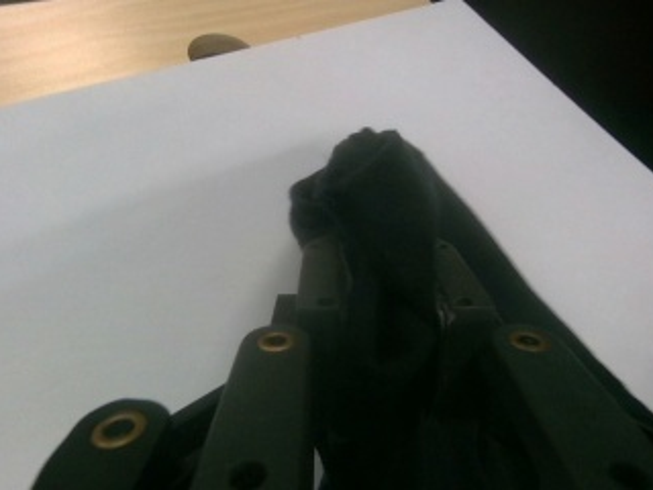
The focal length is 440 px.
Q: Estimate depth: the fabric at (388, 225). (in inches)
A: Approx. 3.6 in
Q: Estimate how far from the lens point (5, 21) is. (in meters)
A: Approx. 0.276 m
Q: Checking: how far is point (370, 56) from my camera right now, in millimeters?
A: Approx. 335 mm
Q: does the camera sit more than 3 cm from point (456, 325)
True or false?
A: True
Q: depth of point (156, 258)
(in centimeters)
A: Approx. 20.4 cm
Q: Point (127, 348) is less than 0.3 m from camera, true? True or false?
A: True
